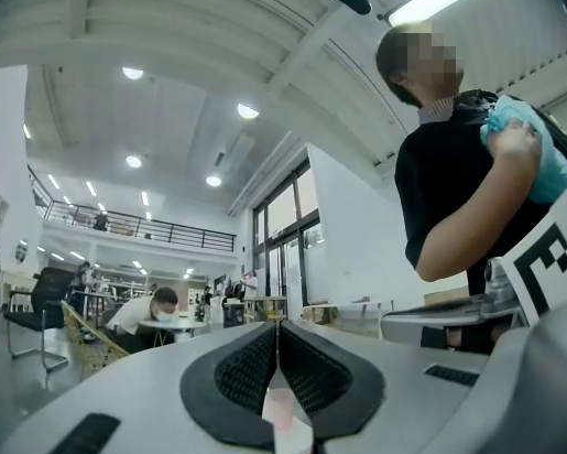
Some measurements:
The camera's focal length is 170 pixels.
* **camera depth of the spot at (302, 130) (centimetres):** 150.7
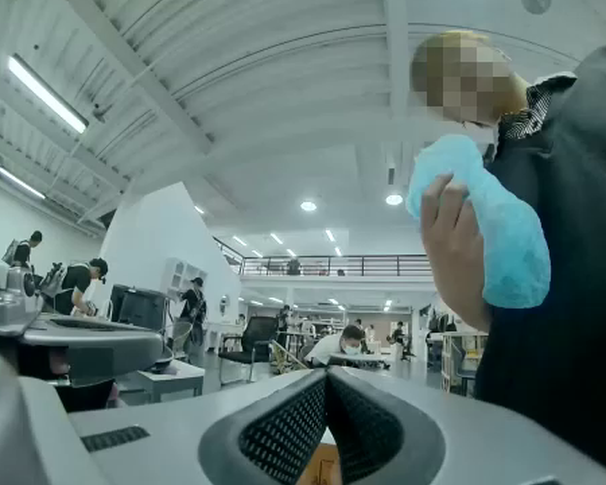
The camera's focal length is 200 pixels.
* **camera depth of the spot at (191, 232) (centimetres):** 424.1
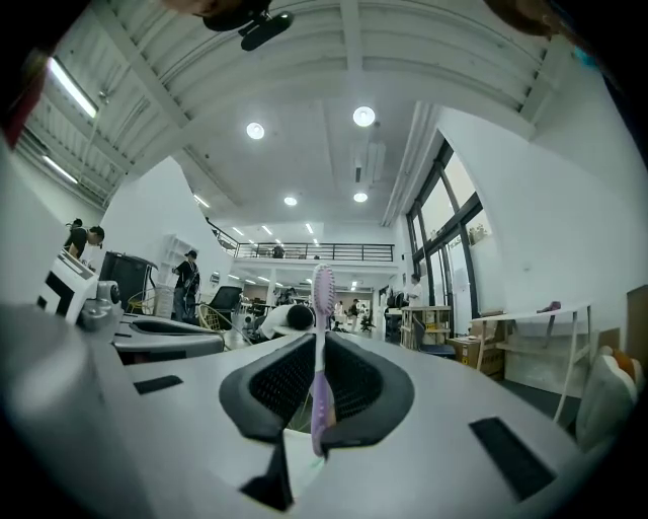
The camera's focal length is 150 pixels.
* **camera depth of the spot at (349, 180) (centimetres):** 496.7
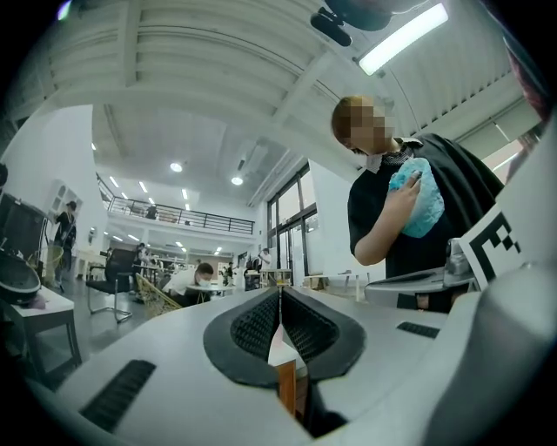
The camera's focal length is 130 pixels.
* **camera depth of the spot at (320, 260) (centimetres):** 332.4
